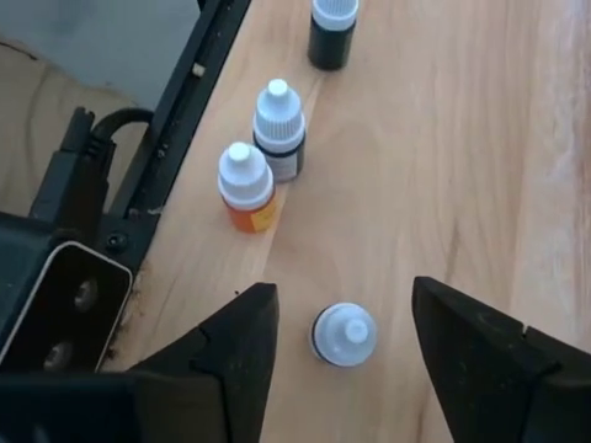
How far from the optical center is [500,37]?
0.609 ft

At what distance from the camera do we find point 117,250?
148 millimetres

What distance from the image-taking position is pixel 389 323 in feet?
0.47

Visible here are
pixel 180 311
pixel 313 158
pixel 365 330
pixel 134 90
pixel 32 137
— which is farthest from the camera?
pixel 134 90

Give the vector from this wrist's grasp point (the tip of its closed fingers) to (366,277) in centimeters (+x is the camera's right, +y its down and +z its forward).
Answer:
(1.2, 0.2, 4.0)

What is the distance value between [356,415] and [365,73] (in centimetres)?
13.8

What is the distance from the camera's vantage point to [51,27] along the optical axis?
106.2 cm

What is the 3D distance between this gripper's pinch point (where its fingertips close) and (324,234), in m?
0.05

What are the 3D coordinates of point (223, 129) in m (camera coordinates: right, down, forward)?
(-0.029, -0.038, 0.166)

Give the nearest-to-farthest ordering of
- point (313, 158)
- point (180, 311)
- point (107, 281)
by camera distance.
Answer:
point (107, 281), point (180, 311), point (313, 158)

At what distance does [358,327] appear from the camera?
99 millimetres

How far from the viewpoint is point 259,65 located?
17.6 cm

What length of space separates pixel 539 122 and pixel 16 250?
0.20 m

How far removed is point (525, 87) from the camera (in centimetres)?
17.7

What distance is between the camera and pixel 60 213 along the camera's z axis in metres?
0.11

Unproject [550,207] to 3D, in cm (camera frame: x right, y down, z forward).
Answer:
(10.4, -0.6, 15.9)

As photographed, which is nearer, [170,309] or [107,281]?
[107,281]

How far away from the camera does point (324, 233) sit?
0.15m

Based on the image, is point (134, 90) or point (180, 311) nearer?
point (180, 311)

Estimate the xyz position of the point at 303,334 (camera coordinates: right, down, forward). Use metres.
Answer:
(0.003, 0.040, 0.142)

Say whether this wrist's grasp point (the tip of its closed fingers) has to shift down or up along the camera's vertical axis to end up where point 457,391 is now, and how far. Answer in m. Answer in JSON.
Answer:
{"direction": "down", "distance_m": 0.017}

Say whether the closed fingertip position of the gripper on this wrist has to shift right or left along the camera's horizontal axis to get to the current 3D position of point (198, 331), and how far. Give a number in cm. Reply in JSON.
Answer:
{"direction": "left", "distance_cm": 3.2}

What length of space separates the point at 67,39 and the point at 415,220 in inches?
46.99

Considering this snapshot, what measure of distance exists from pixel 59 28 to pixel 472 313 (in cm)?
128.6

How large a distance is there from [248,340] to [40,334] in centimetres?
6.1

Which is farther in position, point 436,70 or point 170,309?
point 436,70
